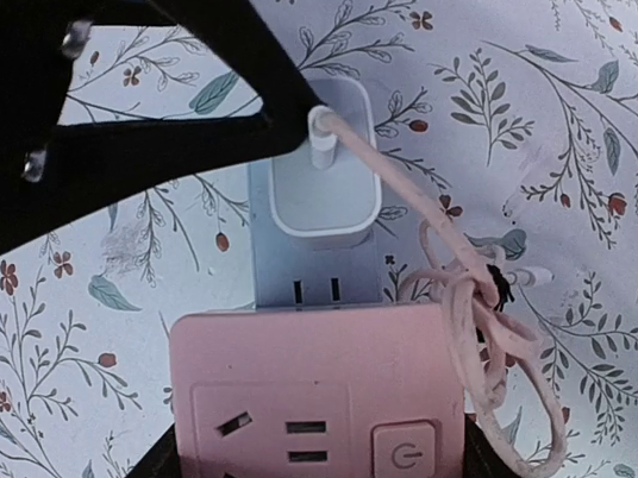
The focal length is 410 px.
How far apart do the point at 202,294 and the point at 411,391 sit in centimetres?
12.0

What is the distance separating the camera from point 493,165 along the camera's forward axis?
6.45 inches

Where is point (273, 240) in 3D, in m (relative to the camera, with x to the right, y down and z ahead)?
(-0.016, 0.001, 0.140)

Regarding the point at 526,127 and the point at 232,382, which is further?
the point at 526,127

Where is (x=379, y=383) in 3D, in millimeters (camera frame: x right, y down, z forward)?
(11, 28, 74)

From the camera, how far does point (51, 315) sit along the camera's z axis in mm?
180

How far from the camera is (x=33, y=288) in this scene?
182 mm

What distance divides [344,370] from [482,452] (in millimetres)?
35

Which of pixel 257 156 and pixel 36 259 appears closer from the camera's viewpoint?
pixel 257 156

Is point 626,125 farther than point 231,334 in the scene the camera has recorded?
Yes

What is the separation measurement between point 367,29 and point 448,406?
166 mm

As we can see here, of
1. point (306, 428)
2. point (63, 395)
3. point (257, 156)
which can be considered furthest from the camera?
point (63, 395)

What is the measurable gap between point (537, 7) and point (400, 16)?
0.076m

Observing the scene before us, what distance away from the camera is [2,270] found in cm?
18.5

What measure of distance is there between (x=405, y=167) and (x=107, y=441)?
0.198m

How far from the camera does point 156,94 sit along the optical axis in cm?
18.1

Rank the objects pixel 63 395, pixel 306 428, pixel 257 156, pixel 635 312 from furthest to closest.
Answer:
1. pixel 63 395
2. pixel 635 312
3. pixel 257 156
4. pixel 306 428

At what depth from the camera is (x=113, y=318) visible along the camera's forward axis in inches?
6.92

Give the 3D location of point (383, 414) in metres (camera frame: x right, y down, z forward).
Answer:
(0.013, 0.034, 0.073)

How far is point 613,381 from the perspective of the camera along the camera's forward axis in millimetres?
151

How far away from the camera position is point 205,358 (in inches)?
2.94

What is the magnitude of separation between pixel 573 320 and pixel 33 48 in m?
0.199

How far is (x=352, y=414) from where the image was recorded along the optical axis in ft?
0.240
